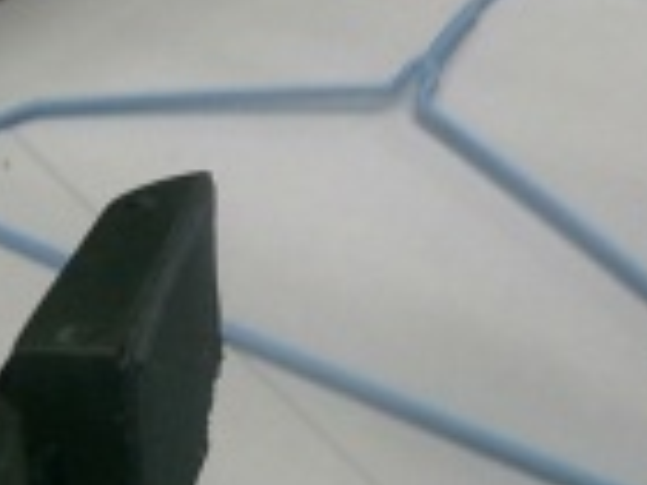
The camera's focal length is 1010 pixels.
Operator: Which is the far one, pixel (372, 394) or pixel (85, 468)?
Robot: pixel (372, 394)
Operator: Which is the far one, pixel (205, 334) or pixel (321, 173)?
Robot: pixel (321, 173)
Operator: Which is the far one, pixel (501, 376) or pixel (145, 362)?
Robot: pixel (501, 376)
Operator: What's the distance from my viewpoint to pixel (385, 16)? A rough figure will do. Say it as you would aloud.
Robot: thirty-six centimetres
